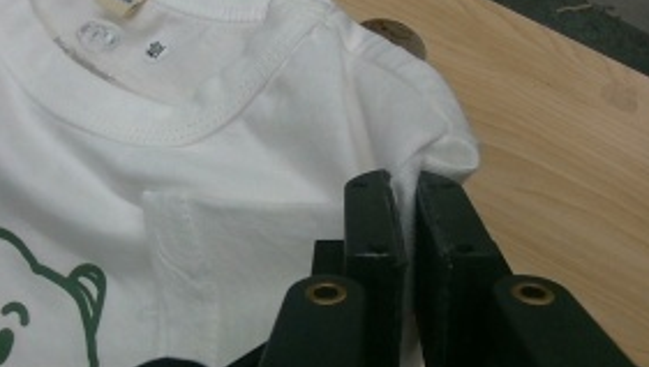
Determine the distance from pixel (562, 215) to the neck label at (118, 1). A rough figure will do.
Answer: approximately 23 centimeters
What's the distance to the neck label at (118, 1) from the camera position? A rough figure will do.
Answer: approximately 18 centimeters
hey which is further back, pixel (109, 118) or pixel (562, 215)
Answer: pixel (562, 215)
